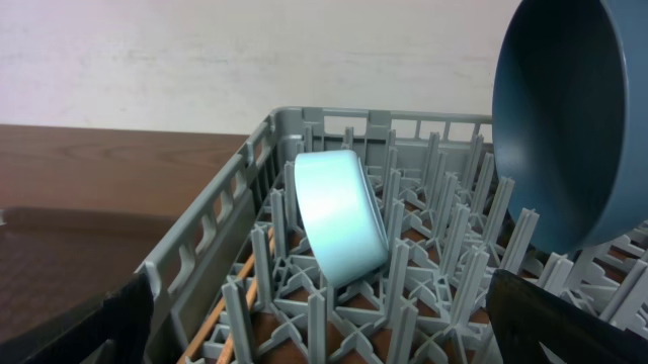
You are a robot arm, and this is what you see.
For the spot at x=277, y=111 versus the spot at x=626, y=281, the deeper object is the spot at x=277, y=111.
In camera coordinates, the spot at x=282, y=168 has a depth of 472 millimetres.
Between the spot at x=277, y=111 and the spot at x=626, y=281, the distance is 389 millimetres.
